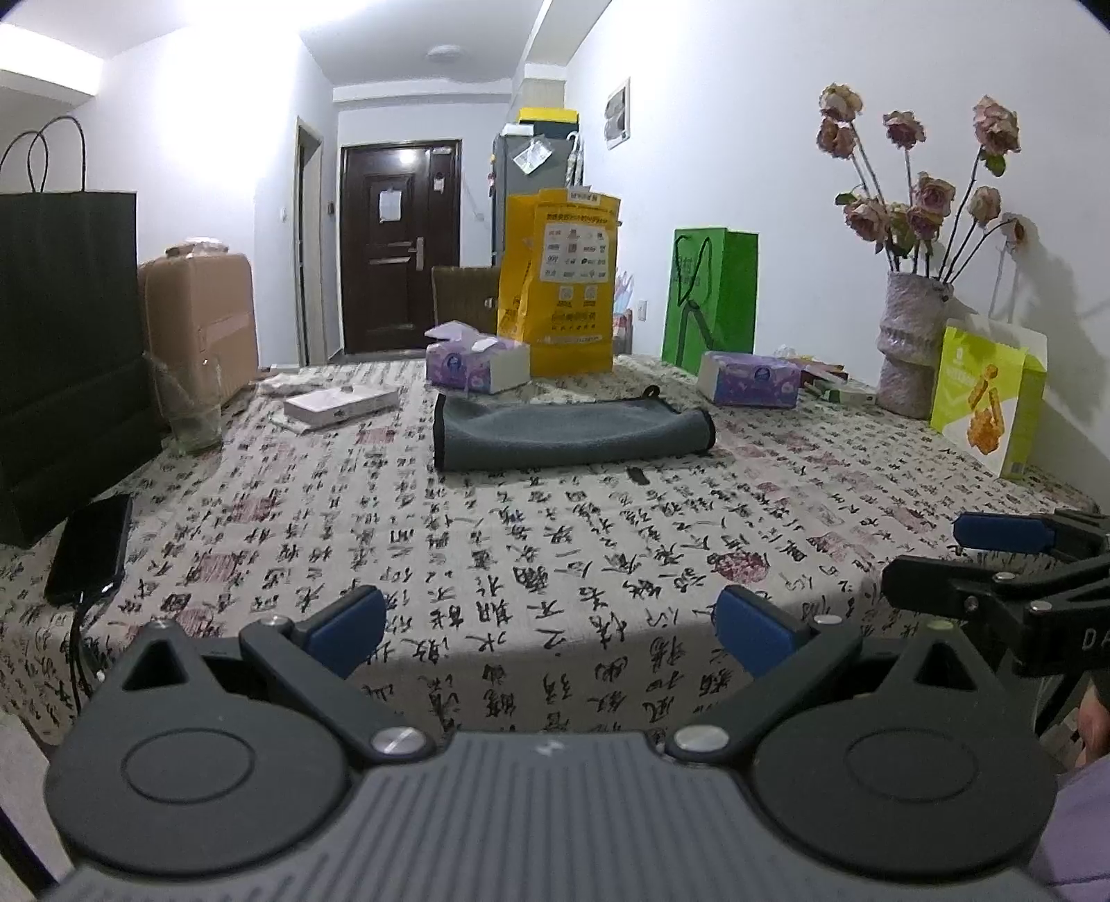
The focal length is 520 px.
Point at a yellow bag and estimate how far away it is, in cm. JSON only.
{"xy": [562, 305], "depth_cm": 78.8}
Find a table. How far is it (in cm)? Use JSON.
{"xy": [555, 554], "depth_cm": 35.6}
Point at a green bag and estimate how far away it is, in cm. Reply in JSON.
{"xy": [708, 298], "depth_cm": 84.4}
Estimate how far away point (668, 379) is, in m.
0.856
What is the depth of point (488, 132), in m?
4.195
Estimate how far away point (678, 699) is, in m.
0.300
